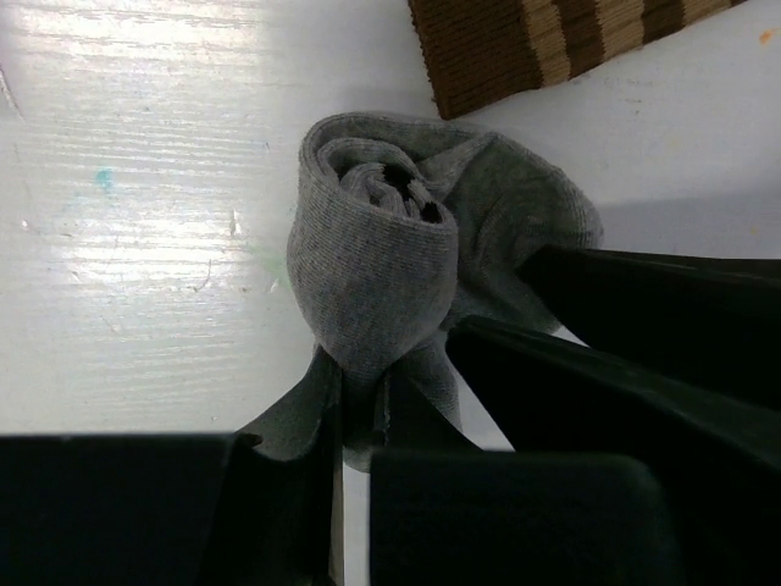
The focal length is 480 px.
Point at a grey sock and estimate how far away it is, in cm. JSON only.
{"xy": [394, 188], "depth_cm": 12.3}
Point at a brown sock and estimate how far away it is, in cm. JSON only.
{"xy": [489, 49], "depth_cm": 13.0}
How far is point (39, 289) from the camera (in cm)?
15.2
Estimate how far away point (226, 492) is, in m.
0.03
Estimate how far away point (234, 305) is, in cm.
16.4
